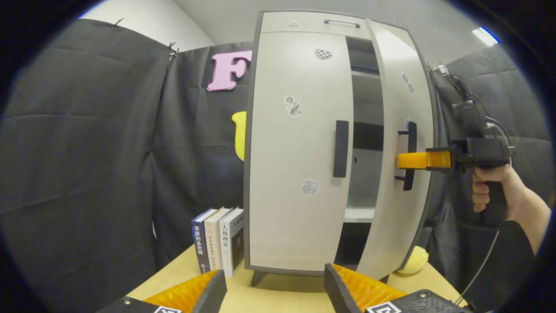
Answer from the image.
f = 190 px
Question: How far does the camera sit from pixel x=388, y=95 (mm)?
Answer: 305

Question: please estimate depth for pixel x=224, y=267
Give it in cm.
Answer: 55.5

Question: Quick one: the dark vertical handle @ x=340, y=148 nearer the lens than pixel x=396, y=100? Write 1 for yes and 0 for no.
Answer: 0

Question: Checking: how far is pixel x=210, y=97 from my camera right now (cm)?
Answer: 98.8

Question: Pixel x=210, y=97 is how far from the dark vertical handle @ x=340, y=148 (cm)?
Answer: 85.6

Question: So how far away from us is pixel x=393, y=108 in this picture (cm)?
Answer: 31.0

